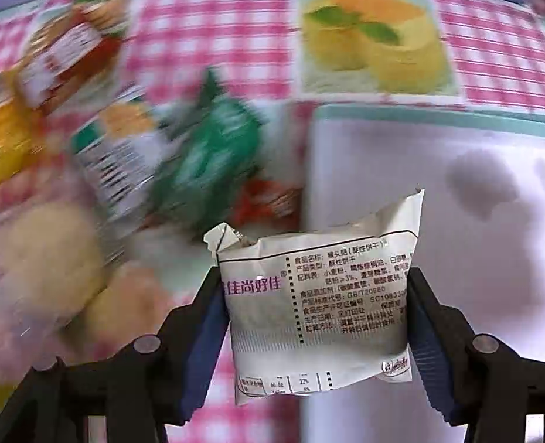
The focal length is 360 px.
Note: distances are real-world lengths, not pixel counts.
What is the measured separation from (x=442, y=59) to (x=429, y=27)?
0.112ft

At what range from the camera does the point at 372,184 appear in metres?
0.20

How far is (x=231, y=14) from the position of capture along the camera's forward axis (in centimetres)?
24.0

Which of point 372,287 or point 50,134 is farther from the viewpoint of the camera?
point 50,134

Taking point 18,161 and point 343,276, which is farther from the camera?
point 18,161

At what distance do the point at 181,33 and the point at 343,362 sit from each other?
0.24 m

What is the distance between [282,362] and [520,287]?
0.17 meters

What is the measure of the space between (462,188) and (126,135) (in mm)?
207

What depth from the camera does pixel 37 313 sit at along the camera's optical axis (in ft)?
0.50

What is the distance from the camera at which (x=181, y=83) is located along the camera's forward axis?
0.23 m

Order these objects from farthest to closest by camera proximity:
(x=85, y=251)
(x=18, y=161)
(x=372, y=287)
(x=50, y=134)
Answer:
(x=50, y=134) → (x=18, y=161) → (x=85, y=251) → (x=372, y=287)

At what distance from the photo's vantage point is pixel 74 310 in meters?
0.17

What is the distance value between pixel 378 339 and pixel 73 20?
0.29 m

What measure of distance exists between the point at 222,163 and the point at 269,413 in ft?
0.46

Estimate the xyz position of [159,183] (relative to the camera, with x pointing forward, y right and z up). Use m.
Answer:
(0.175, -0.057, 0.018)

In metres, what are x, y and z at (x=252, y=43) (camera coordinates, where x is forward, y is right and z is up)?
(0.233, -0.017, 0.126)

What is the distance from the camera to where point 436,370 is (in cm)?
7.6

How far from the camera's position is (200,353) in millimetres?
85

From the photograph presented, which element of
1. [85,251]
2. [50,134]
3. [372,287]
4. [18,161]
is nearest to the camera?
[372,287]

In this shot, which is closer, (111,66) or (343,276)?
(343,276)

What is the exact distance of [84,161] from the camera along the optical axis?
18.7cm

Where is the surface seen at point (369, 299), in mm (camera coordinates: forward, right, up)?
(103, 28, -24)

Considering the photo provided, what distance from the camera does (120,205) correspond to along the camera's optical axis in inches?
7.21
